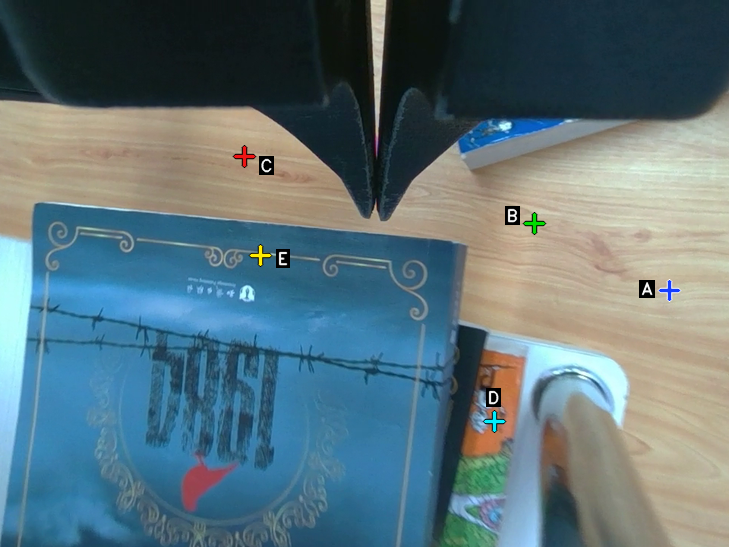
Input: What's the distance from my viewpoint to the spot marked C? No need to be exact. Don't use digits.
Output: Thirty-two centimetres
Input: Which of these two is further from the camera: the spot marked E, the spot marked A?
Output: The spot marked A
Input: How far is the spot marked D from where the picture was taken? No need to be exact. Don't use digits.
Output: Sixteen centimetres
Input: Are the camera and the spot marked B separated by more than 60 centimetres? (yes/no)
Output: No
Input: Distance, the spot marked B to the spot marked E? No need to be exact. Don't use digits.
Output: Sixteen centimetres
